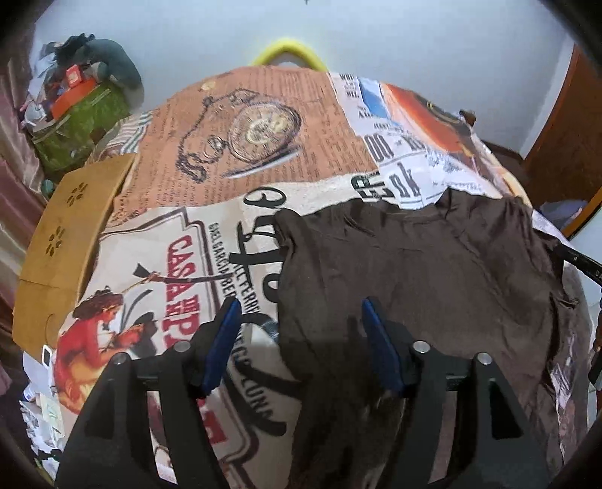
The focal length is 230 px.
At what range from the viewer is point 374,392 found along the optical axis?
0.385 feet

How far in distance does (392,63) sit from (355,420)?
1.435 m

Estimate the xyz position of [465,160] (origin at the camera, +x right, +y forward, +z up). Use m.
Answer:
(0.321, 0.348, 0.161)

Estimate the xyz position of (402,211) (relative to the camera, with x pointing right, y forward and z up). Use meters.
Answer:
(0.104, 0.222, 0.033)

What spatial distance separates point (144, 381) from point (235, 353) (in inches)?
3.85

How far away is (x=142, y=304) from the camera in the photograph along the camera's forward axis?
0.193 meters

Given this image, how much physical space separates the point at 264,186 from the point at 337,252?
15.6cm

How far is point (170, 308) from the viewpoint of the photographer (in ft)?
0.643

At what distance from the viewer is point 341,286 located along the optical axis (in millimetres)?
162

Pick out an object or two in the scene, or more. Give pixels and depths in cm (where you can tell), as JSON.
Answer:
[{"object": "yellow hoop", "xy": [288, 53]}, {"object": "green bag", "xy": [79, 128]}, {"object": "brown shirt", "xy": [414, 282], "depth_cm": 16.0}, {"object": "yellow box", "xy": [72, 226]}]

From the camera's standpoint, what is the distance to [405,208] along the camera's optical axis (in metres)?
0.229

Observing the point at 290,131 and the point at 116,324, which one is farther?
the point at 290,131

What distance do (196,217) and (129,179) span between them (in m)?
0.187

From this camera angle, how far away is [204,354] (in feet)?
0.224

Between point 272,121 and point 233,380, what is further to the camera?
point 272,121

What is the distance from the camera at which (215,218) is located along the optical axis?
0.285 metres

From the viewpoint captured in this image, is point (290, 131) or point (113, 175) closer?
point (290, 131)

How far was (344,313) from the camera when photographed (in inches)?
5.82
